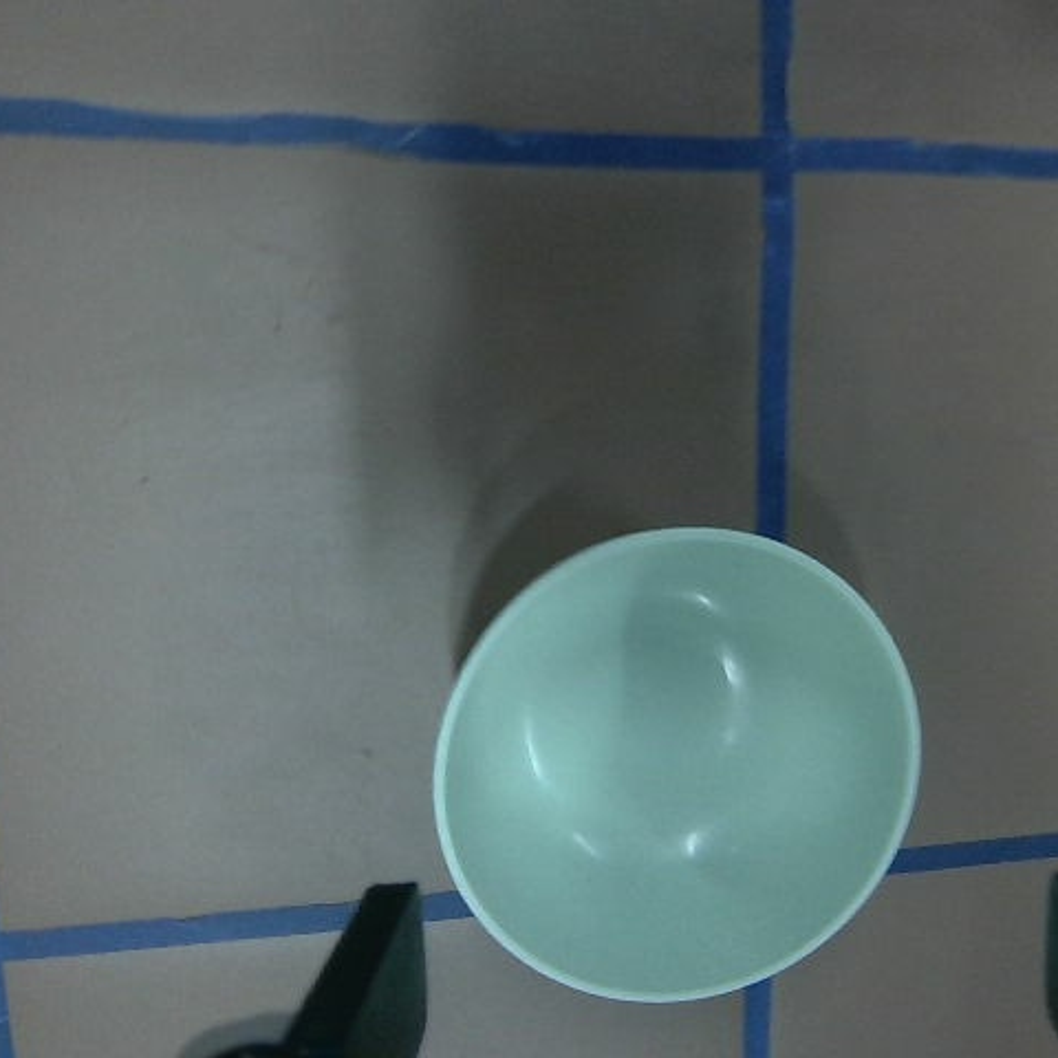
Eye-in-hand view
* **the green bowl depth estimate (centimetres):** 33
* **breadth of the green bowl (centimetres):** 14
